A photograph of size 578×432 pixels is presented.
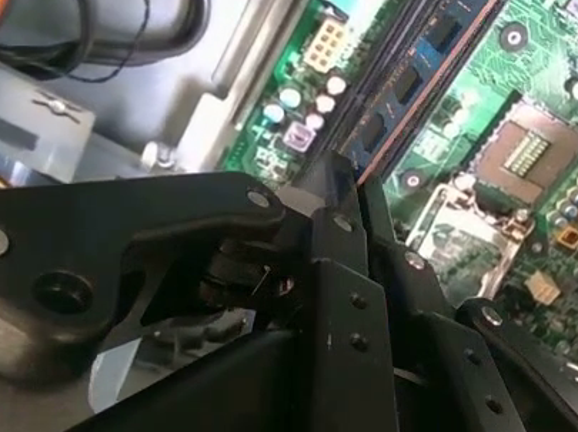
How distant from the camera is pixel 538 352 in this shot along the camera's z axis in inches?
4.22

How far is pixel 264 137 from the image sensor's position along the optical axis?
0.251 meters

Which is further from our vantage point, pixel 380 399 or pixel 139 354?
pixel 139 354

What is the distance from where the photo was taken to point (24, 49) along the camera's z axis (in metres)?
0.223

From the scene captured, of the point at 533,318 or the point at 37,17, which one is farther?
the point at 533,318

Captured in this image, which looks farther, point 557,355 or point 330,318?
point 557,355

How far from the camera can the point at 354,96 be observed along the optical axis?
0.768ft

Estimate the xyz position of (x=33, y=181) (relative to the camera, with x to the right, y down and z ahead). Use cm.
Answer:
(-11.7, -1.6, 26.7)

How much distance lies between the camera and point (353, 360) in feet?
0.255

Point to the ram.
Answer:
(440, 27)

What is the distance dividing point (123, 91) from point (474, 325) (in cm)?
20.1

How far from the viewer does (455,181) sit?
25.5 cm

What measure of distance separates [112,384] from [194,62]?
138 mm

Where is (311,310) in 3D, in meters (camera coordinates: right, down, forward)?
(0.004, 0.015, 0.089)

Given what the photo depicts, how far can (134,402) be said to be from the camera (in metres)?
0.068

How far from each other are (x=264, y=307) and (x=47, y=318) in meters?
0.052

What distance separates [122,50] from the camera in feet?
0.781

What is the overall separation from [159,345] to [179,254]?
0.162 meters
